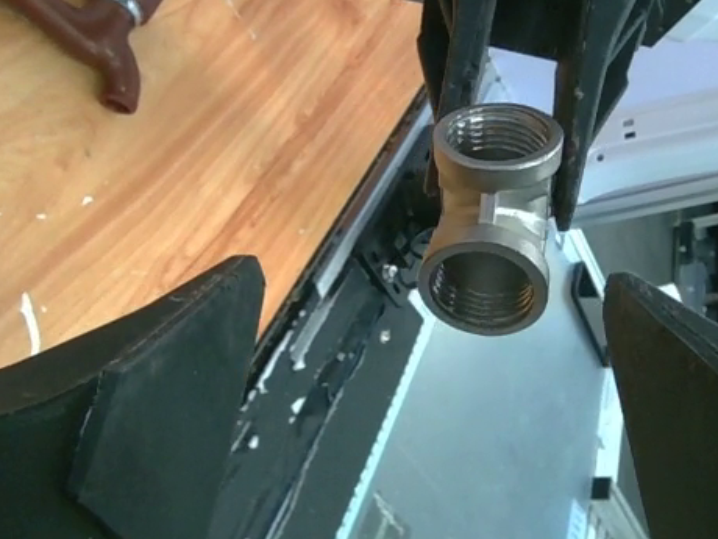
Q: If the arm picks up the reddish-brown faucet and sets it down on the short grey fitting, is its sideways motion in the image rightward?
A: yes
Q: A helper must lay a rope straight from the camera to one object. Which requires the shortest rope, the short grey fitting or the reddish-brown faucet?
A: the short grey fitting
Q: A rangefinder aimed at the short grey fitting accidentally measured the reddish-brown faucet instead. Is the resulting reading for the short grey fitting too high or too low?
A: too high
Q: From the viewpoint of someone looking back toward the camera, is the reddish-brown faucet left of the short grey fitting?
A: no
